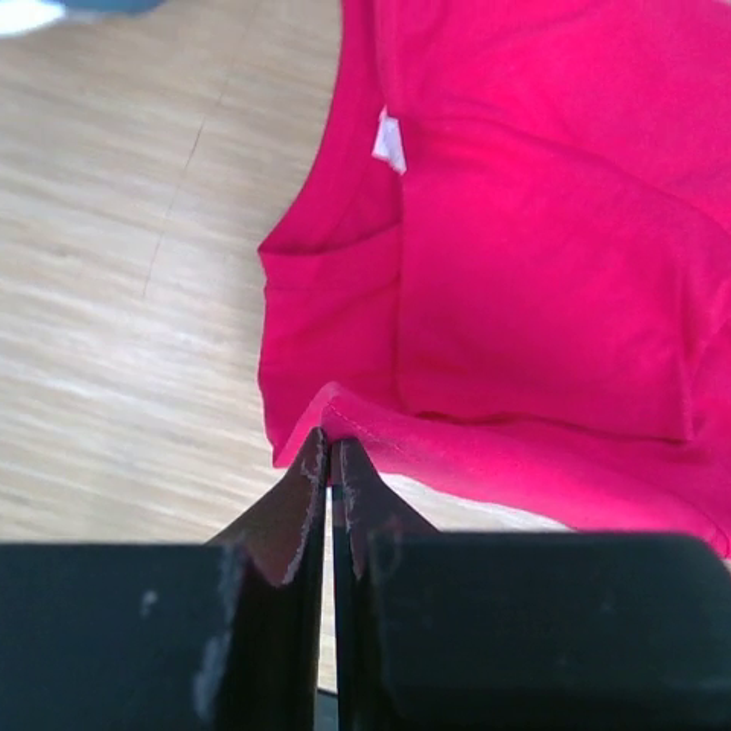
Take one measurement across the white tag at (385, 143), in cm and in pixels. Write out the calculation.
Real size: about 2.7 cm
Edge pixels: (380, 112), (390, 165)
Apparent size = sqrt((390 - 380)^2 + (165 - 112)^2) = 54 px
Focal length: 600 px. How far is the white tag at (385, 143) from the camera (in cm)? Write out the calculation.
Distance = focal length * real size / apparent size = 600 * 2.7 / 54 = 30.0 cm
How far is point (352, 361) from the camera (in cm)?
34.1
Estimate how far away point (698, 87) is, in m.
0.301
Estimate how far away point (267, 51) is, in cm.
31.0
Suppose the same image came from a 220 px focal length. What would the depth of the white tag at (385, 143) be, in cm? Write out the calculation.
Distance = focal length * real size / apparent size = 220 * 2.7 / 54 = 11.0 cm
